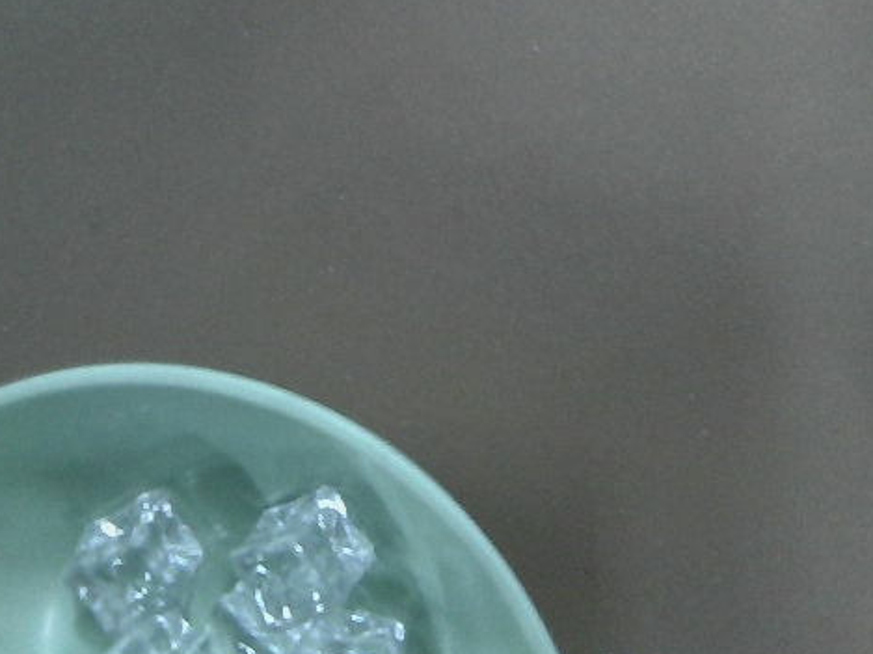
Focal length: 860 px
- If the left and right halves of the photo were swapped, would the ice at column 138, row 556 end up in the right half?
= yes
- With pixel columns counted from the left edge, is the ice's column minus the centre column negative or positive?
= negative
